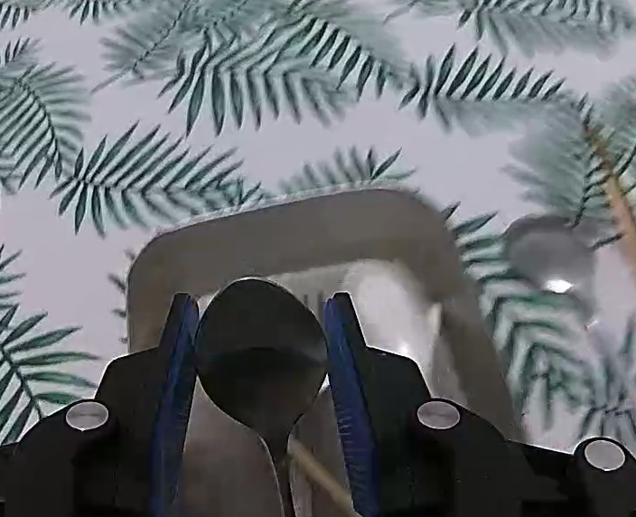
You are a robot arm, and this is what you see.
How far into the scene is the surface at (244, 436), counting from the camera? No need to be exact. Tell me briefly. Around 0.22 m.
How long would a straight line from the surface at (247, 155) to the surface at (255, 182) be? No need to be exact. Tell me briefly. Around 0.02 m.
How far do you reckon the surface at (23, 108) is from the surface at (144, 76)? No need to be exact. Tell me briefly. Estimated: 0.09 m.
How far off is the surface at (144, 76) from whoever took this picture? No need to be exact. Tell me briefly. Approximately 0.34 m.
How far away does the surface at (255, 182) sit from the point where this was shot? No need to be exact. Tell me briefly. Approximately 0.29 m.
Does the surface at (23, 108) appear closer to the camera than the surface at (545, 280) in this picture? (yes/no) No
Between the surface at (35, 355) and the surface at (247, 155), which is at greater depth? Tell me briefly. The surface at (247, 155), I'd say.
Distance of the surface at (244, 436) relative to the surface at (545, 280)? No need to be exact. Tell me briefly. Roughly 0.15 m in a straight line.
